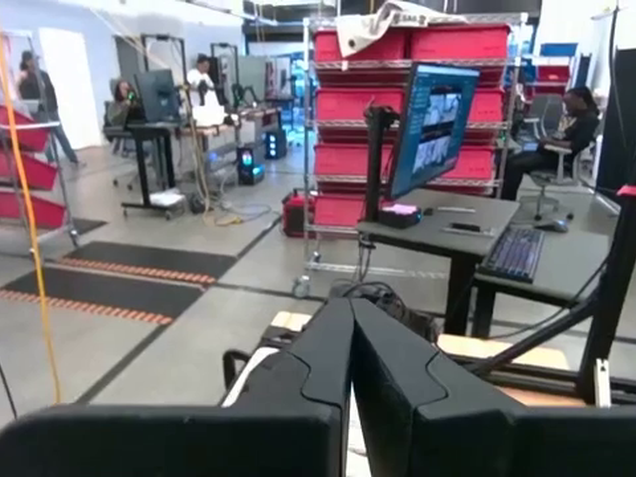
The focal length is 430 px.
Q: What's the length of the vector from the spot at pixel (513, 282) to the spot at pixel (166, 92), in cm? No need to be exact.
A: 413
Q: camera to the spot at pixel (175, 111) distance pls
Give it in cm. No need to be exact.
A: 452
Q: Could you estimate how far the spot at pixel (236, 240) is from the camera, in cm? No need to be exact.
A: 397
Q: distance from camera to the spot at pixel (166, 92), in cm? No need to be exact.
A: 440
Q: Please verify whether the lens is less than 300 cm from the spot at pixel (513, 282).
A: yes
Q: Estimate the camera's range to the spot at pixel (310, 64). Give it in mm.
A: 2715
